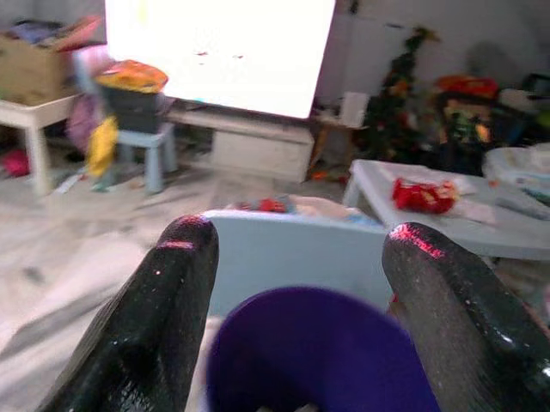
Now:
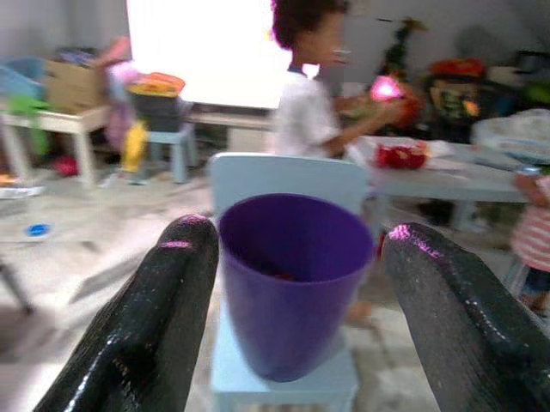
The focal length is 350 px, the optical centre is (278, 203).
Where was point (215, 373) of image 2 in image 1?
out of view
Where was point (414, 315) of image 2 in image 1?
on the gripper
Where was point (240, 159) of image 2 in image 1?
[238, 218]
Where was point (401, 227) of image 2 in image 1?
on the gripper
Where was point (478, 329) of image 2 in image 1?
on the gripper
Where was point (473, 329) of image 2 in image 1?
on the gripper
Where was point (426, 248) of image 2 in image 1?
on the gripper
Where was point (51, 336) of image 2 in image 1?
out of view
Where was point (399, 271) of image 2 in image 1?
on the gripper
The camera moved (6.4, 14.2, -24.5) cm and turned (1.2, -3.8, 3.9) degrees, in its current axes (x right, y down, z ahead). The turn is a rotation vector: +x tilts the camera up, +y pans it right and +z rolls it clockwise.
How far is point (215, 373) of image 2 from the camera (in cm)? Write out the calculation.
Match in image 1: out of view, so can't triangulate
Estimated depth ≈ 70.9 cm
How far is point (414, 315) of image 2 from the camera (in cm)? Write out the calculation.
Match in image 1: it moves with the camera, so can't triangulate
Estimated depth ≈ 8.4 cm
